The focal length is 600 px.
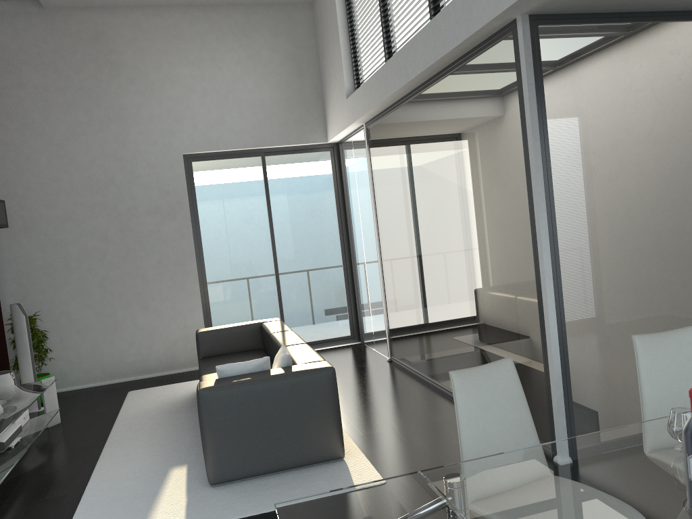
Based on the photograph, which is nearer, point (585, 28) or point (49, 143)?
point (585, 28)

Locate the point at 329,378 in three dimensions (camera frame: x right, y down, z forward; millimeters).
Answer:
(-111, 797, 4025)

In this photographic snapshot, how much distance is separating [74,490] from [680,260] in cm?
430

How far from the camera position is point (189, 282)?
7.49m

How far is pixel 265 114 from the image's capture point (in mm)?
7662

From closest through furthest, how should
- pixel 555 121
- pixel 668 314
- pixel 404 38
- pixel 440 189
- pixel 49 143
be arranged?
pixel 555 121
pixel 668 314
pixel 440 189
pixel 404 38
pixel 49 143

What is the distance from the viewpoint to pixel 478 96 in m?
4.11

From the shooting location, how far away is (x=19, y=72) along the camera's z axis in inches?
274

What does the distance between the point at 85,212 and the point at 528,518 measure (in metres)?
6.72

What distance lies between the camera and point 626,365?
375 centimetres

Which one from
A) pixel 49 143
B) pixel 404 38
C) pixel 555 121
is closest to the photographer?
pixel 555 121

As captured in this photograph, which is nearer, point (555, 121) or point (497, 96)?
point (555, 121)

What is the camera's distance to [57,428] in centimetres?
562

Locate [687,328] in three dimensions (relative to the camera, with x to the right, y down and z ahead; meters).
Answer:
(1.55, 0.31, 2.72)

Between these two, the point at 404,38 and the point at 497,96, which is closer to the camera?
the point at 497,96

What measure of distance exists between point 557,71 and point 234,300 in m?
5.22

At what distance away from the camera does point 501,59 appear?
12.4 feet

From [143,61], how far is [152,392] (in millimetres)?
3952

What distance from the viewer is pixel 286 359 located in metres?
4.19

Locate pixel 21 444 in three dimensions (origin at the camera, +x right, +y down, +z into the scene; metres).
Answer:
(-2.60, 1.48, 4.81)

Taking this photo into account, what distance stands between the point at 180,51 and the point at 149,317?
3.30m

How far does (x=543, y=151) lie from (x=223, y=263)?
501 centimetres

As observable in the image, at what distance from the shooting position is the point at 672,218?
3.80 m
